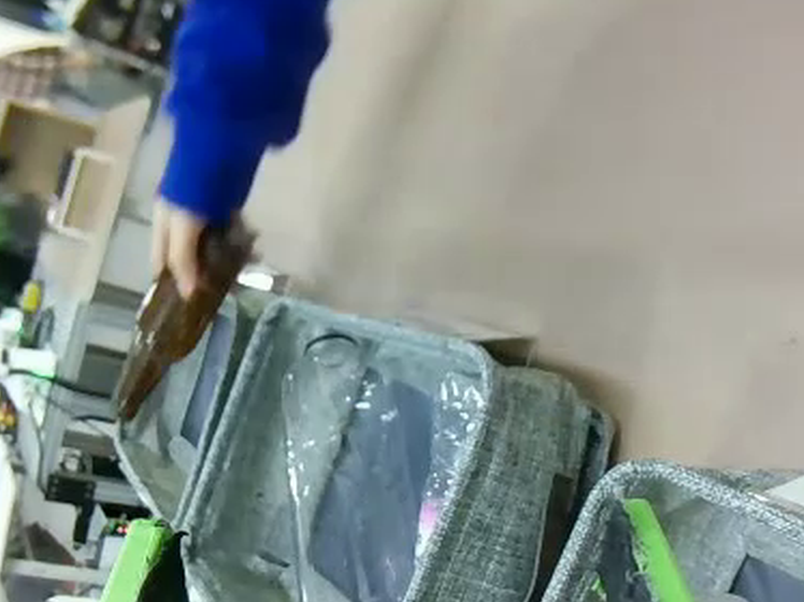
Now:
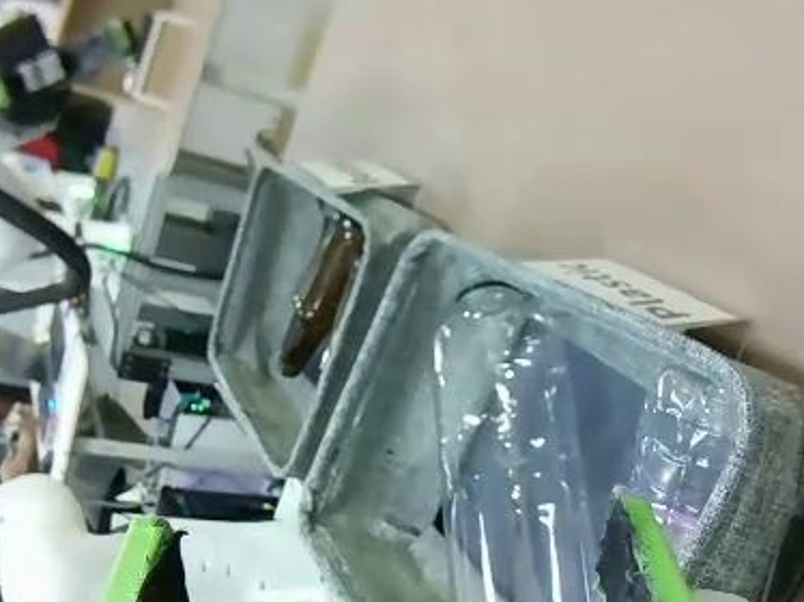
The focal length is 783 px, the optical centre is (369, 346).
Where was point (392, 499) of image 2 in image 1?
[264, 538]
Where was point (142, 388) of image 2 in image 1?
[70, 513]
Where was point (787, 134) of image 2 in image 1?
[557, 184]
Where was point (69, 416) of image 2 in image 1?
out of view
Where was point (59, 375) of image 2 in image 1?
out of view
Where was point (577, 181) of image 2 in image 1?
[405, 252]
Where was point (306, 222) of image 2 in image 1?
hidden
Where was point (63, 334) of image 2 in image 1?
out of view
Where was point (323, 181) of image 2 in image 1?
hidden
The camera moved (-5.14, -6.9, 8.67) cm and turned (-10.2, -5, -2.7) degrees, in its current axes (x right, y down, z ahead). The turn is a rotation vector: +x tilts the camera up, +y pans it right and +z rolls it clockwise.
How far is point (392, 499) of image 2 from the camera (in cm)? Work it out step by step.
Same point in image 1: (264, 538)
Lens distortion: small
Without the rotation = (264, 538) rotated by (10.2, 5, 2.7) degrees = (330, 391)
Shift in y = 391 - 499 = -108 px
Pixels from centre = 391 - 346 = 45 px
Depth = (focal length × move down - pixels from centre × move ahead) / shift = (783 × (-6.9) - 45 × 8.67) / (-108) = (-5402.7 - 390.15) / (-108) = -5792.85 / (-108) = 53.6 cm
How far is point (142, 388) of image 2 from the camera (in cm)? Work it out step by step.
Same point in image 1: (70, 513)
Lens distortion: too large to triangulate
Depth by eye ≈ 243.0 cm
